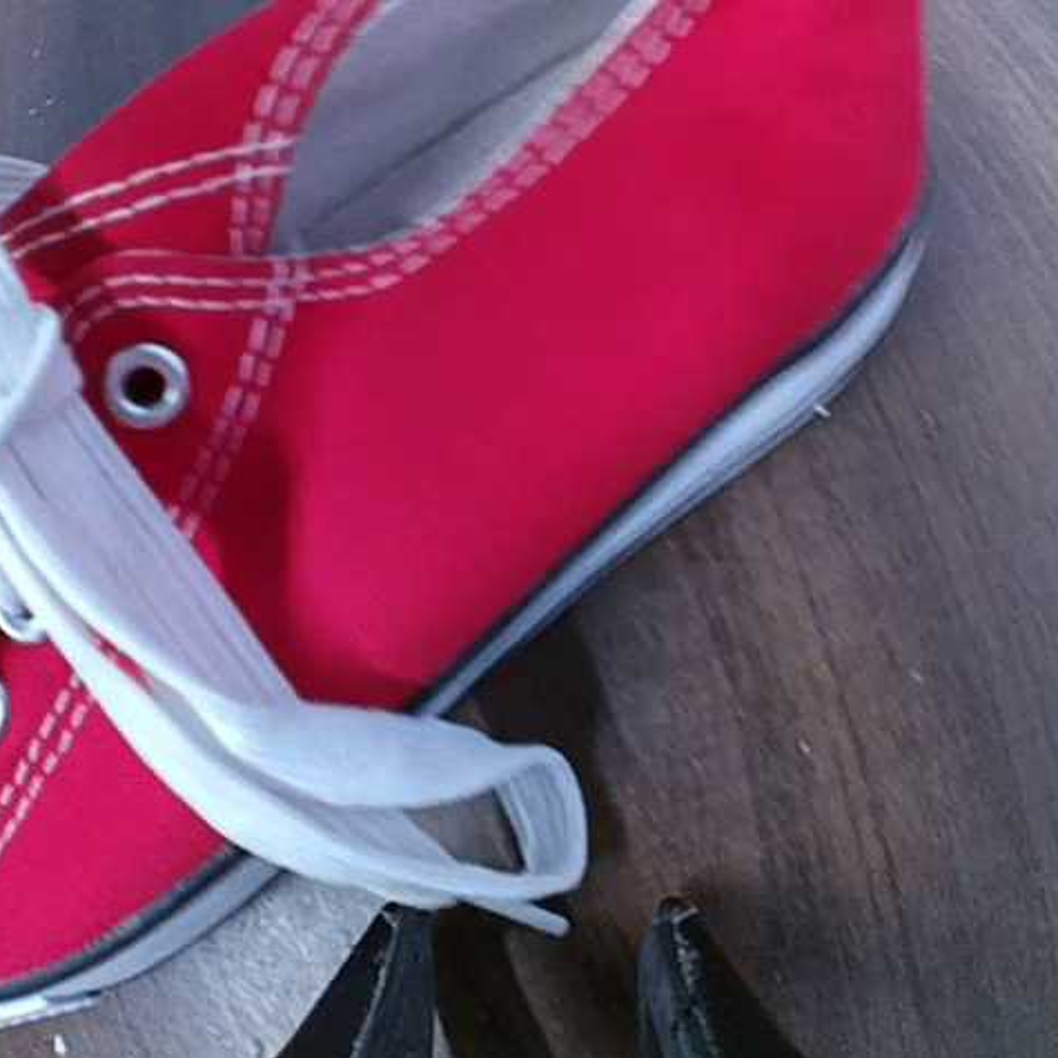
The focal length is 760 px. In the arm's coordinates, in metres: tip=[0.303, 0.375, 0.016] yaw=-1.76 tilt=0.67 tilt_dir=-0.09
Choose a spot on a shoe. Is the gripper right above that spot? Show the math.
Shoe: pixel (417, 299)
Where the gripper would land: (535, 927)
Offset right in the picture ≈ -0.008 m
Offset up in the picture ≈ 0.073 m
Picture right, in the arm's axes = (cos(yaw), sin(yaw)) = (cos(-1.76), sin(-1.76)) = (-0.188, -0.982)
Picture up, in the arm's axes = (-sin(yaw), cos(yaw)) = (0.982, -0.188)
Move = offset right × picture right + offset up × picture up = -0.008 × (-0.188, -0.982) + 0.073 × (0.982, -0.188) = (0.073, -0.006) m
Goal = tip + move = (0.303, 0.375) + (0.073, -0.006) = (0.376, 0.369) m
Length of the move = √(0.073² + (-0.006)²) = 0.073 m
Lined up (within 0.02 m)? 0.073 ≥ 0.02, so no
